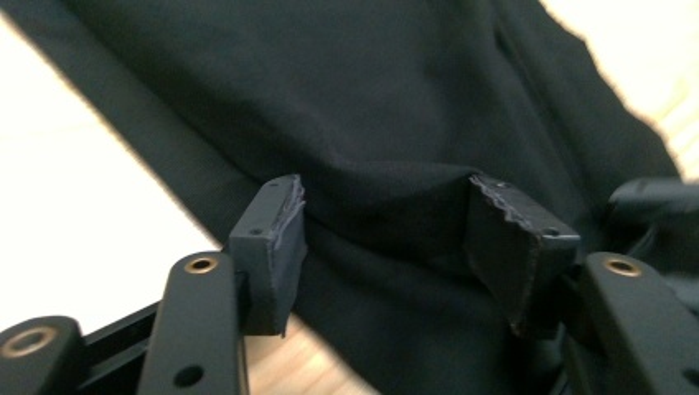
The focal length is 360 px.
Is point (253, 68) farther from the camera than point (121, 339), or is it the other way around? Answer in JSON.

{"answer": "point (253, 68)"}

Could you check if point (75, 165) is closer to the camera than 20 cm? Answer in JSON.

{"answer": true}

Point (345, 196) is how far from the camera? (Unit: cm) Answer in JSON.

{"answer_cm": 10.3}

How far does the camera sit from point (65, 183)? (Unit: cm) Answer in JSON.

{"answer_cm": 10.2}

